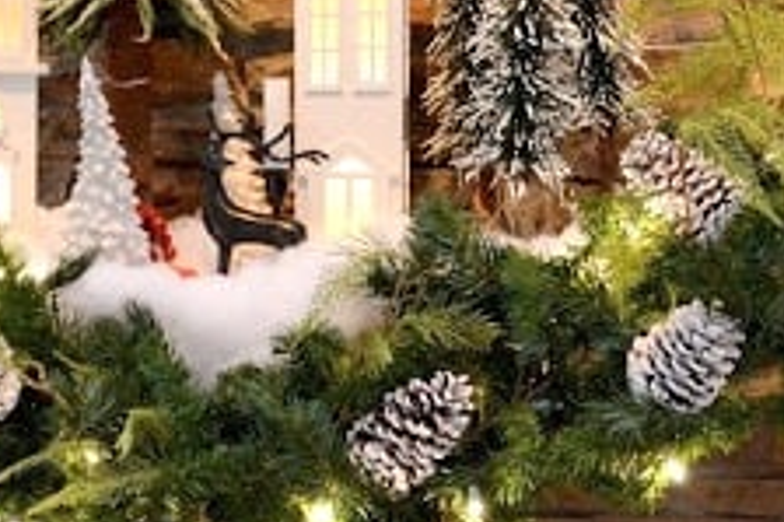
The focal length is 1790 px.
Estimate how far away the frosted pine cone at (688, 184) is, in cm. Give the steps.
Opposite edges: (628, 142), (732, 221)
Actual size ≈ 11.4 cm
Size in pixels = √((732 - 628)² + (221 - 142)²) = 131 px
Distance from the camera = focal length · actual size / size in pixels = 1790 · 11.4 / 131 = 155.8 cm
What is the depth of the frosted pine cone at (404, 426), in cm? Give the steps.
Opposite edges: (361, 479), (470, 376)
Actual size ≈ 12.7 cm
Size in pixels = √((470 - 361)² + (479 - 376)²) = 150 px
Distance from the camera = focal length · actual size / size in pixels = 1790 · 12.7 / 150 = 151.6 cm
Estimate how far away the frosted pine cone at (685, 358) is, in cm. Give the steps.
Opposite edges: (625, 357), (742, 357)
Actual size ≈ 9.8 cm
Size in pixels = 742 - 625 = 117 px
Distance from the camera = focal length · actual size / size in pixels = 1790 · 9.8 / 117 = 149.9 cm
